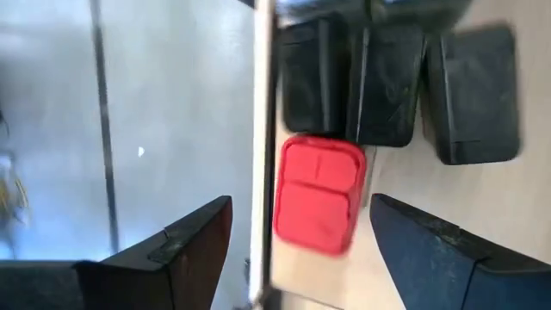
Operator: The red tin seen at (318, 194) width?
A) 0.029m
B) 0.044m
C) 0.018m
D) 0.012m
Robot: B) 0.044m
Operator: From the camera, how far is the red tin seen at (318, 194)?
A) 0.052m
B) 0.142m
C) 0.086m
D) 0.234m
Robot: B) 0.142m
